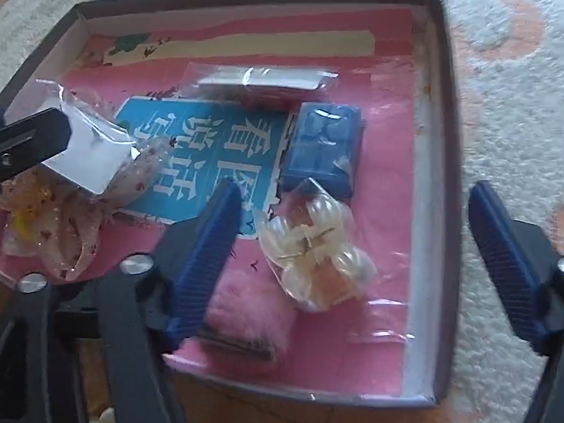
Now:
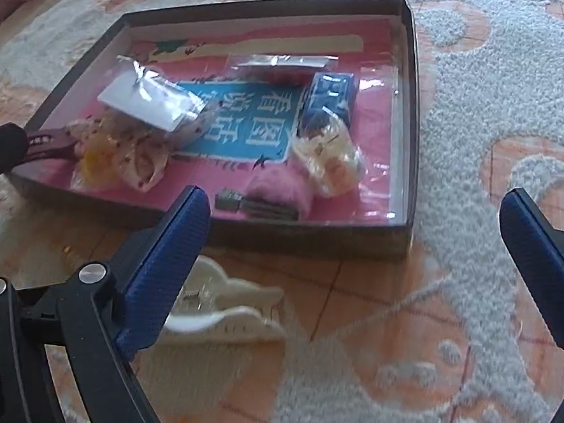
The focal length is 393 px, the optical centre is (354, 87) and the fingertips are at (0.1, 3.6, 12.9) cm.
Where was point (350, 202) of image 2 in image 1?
[351, 316]
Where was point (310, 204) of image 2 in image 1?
[289, 337]
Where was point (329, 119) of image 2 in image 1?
[319, 194]
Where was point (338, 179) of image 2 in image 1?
[331, 290]
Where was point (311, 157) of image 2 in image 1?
[292, 262]
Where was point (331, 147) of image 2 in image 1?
[321, 247]
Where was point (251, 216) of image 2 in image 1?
[203, 353]
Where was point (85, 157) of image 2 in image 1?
[14, 210]
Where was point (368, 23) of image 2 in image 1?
[382, 14]
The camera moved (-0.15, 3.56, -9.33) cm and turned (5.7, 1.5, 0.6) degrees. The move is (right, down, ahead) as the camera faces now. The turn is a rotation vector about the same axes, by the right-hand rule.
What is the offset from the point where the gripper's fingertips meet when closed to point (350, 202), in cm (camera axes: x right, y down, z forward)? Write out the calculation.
In image 1: (351, 316)
Lens distortion: too large to triangulate
Depth by eye ≈ 22.0 cm
Right of the camera ≈ -0.2 cm
Down from the camera ≈ 6.6 cm
From the fingertips = (right, down, depth) − fingertips = (-0.2, 6.6, 22.0) − (0.1, 3.6, 12.9) = (-0.3, 3.0, 9.1) cm
Between the fingers? no
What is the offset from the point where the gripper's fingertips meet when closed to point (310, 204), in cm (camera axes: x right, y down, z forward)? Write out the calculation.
In image 1: (289, 337)
Lens distortion: too large to triangulate
Depth by eye ≈ 19.7 cm
Right of the camera ≈ -2.3 cm
Down from the camera ≈ 6.1 cm
From the fingertips = (right, down, depth) − fingertips = (-2.3, 6.1, 19.7) − (0.1, 3.6, 12.9) = (-2.4, 2.5, 6.8) cm
Between the fingers? no
